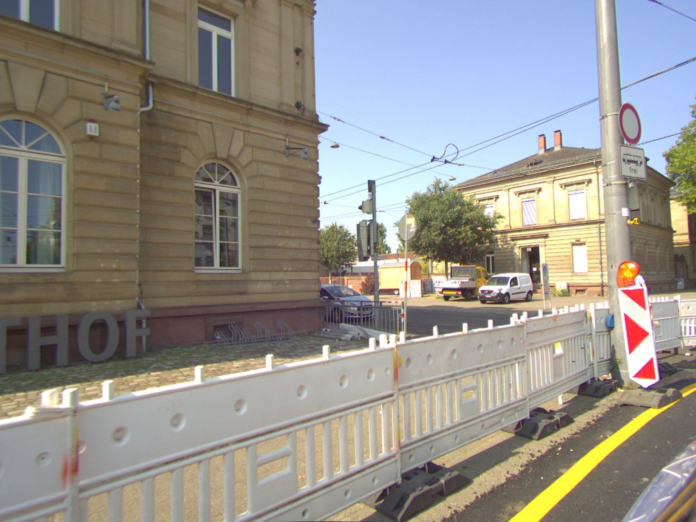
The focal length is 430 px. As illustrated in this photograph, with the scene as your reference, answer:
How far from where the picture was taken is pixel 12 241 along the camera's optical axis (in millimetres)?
7504

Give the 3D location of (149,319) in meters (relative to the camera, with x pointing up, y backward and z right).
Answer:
(-1.22, -9.20, -4.30)

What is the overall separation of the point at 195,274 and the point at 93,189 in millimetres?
2808

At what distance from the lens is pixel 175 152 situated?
9778mm

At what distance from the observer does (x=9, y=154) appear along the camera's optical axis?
7478mm

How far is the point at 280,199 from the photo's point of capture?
1173 cm

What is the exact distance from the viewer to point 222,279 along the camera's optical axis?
1043 cm

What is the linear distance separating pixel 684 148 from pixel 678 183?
3055 millimetres

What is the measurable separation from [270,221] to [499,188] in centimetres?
3074

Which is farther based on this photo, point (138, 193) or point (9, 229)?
point (138, 193)

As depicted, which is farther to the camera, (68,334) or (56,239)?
(56,239)

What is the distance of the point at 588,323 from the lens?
5.86m

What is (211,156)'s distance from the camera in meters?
10.5

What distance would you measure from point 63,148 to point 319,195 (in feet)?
21.4

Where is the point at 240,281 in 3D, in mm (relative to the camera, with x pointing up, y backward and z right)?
(-499, -10763, -2714)

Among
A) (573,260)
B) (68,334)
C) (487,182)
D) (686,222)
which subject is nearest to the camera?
(68,334)

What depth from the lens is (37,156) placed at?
776cm

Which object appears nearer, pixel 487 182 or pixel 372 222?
pixel 372 222

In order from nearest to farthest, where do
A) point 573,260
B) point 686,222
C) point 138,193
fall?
point 138,193 < point 573,260 < point 686,222

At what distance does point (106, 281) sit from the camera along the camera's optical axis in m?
8.21

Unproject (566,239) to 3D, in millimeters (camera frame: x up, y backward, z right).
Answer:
(1556, -33685, 16612)

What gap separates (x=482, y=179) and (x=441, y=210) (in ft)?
28.6

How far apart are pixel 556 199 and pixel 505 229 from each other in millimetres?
4547
